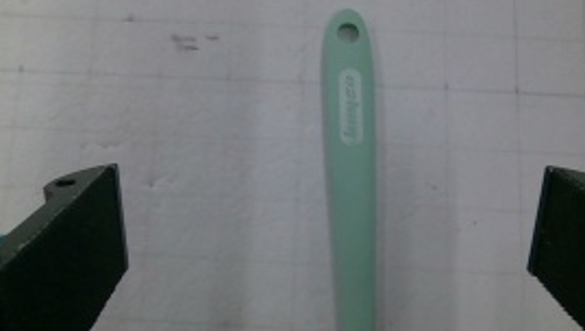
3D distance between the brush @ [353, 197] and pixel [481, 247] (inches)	1.7
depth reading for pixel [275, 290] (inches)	5.8
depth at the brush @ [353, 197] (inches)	6.0
